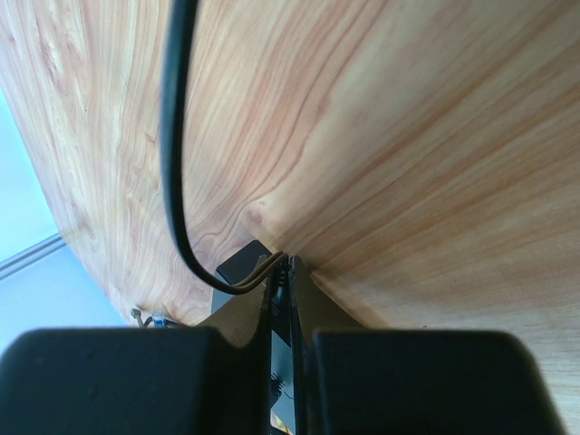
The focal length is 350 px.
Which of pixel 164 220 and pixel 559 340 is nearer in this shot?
pixel 559 340

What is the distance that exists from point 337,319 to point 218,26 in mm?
96

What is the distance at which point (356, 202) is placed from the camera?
4.33 inches

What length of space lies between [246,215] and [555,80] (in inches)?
4.88

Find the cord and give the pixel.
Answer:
[173,136]

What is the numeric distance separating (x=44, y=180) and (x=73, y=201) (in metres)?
0.146

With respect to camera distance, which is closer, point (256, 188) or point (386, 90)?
point (386, 90)

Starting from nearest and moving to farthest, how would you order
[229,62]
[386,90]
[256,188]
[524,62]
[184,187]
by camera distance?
[524,62]
[386,90]
[229,62]
[256,188]
[184,187]

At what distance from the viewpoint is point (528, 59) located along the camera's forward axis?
0.062m

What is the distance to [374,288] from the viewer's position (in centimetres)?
12.6

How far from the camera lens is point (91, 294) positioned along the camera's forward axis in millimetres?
897

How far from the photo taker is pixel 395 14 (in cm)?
7.4

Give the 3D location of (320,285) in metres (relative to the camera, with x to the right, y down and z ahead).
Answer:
(0.015, 0.029, 0.150)

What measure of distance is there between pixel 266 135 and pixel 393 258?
0.196ft

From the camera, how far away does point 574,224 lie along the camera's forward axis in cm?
7.1

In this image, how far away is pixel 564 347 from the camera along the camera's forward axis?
0.086 m

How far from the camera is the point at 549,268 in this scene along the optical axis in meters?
0.079

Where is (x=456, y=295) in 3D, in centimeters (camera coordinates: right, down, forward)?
(5.0, 2.3, 10.1)
